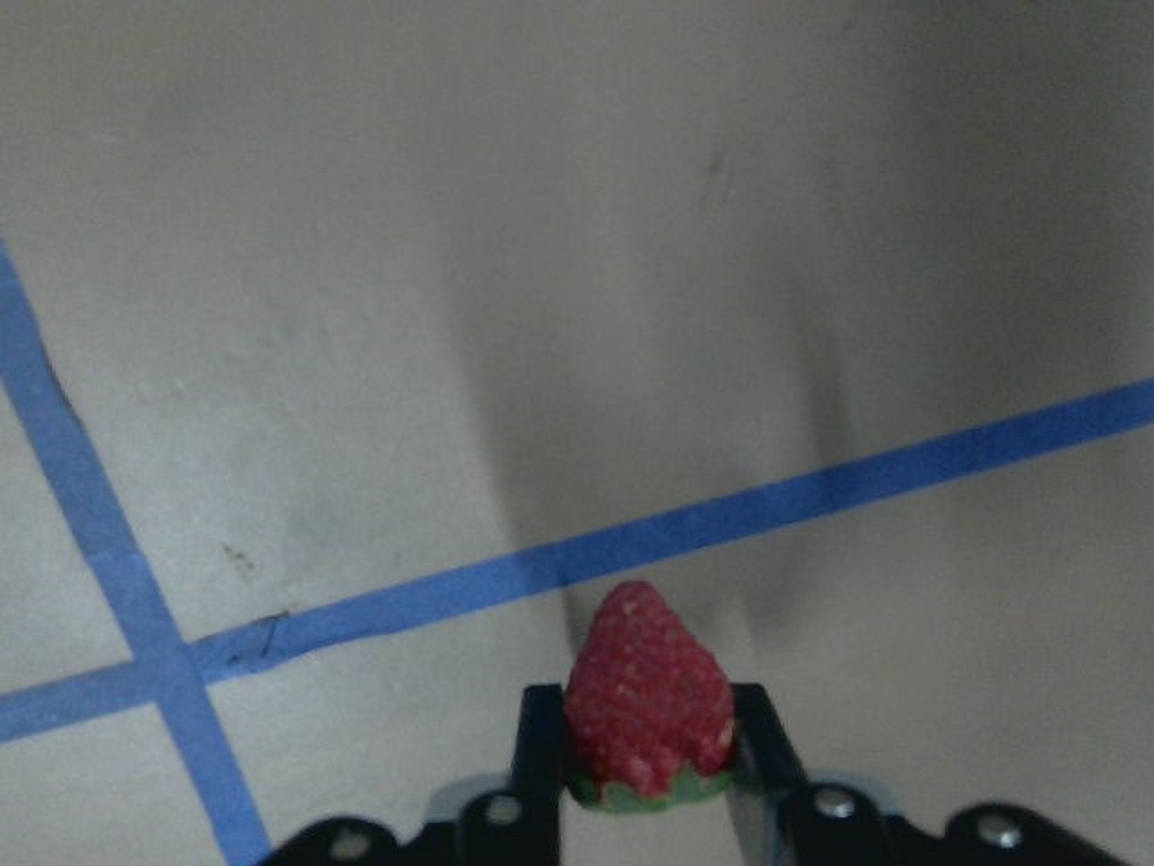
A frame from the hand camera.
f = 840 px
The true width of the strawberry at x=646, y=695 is 2.7 cm.
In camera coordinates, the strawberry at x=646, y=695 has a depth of 13.3 cm.
